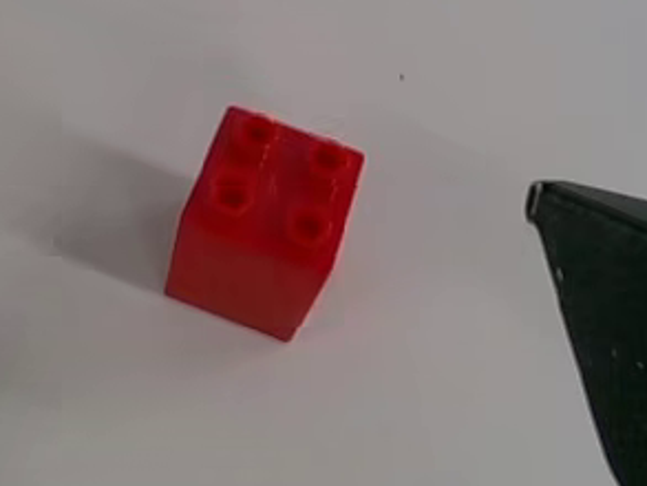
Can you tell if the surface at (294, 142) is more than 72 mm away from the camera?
Yes.

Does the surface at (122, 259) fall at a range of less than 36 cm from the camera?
Yes.

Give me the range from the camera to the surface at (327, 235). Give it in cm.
~16.4 cm.

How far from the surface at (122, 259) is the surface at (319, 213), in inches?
~2.0 in.

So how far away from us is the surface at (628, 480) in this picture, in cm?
~9.1 cm.

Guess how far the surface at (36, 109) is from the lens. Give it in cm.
~20.4 cm.

